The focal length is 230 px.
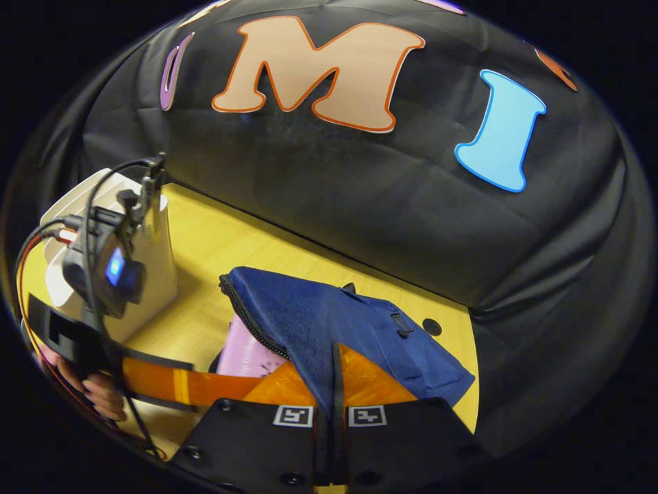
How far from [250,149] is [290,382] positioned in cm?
47.4

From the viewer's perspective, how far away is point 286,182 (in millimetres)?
442

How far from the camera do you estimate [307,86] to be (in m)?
0.291

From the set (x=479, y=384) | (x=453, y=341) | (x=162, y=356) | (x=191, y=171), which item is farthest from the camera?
(x=191, y=171)

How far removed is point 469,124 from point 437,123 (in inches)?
2.53

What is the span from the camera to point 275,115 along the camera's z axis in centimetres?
34.4

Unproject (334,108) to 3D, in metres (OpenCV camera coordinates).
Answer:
(0.010, -0.279, 0.320)

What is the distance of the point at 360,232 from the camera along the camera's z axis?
46.3cm

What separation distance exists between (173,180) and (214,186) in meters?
0.214

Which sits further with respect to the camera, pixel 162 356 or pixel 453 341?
pixel 453 341

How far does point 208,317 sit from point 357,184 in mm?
373

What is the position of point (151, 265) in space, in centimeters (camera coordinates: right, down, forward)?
(-24.6, 2.6, 23.1)

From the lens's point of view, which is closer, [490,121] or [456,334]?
[490,121]

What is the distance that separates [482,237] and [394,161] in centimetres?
24.9

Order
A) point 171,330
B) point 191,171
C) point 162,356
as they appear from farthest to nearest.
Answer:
point 191,171, point 171,330, point 162,356

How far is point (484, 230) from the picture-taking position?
0.364 m

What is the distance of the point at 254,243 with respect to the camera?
498 millimetres

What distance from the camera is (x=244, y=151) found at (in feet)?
1.365

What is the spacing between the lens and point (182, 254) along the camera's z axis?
1.269ft

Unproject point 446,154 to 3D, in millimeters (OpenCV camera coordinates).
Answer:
(210, -190, 323)

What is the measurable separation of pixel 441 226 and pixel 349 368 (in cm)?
38.1

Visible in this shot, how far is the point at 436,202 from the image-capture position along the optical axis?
0.375 meters

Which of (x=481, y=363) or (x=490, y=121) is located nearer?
(x=490, y=121)
